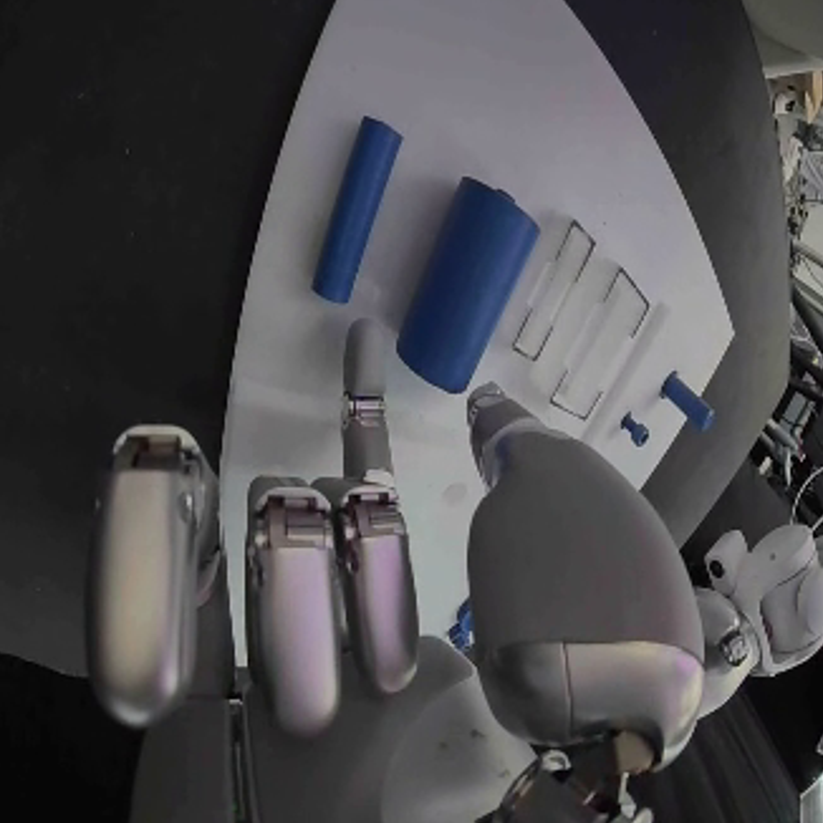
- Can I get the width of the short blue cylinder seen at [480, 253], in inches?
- 1.1 inches
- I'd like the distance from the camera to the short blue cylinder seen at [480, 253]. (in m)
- 0.104 meters
